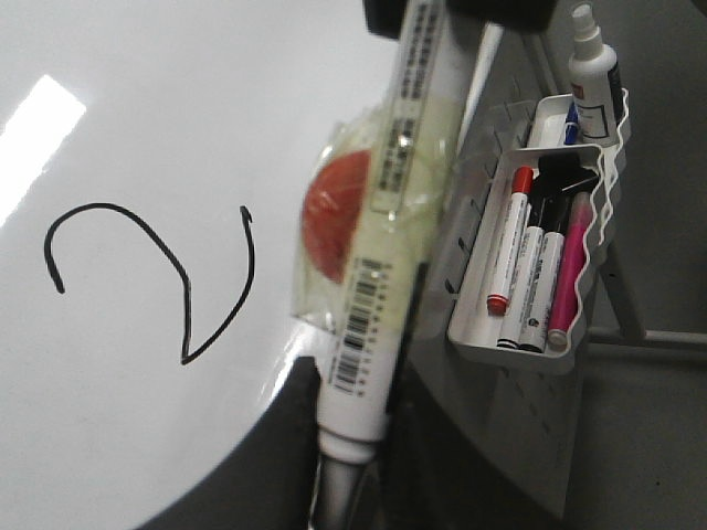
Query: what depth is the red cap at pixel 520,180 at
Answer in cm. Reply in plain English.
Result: The estimated depth of the red cap at pixel 520,180 from the camera is 46.9 centimeters.
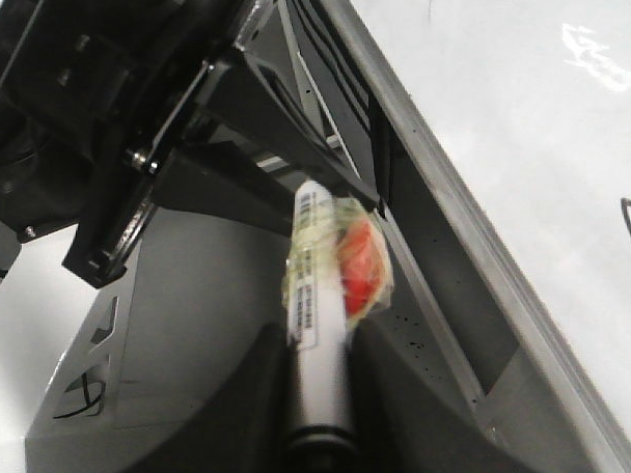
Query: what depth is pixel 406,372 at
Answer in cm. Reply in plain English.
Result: The estimated depth of pixel 406,372 from the camera is 9.1 centimeters.
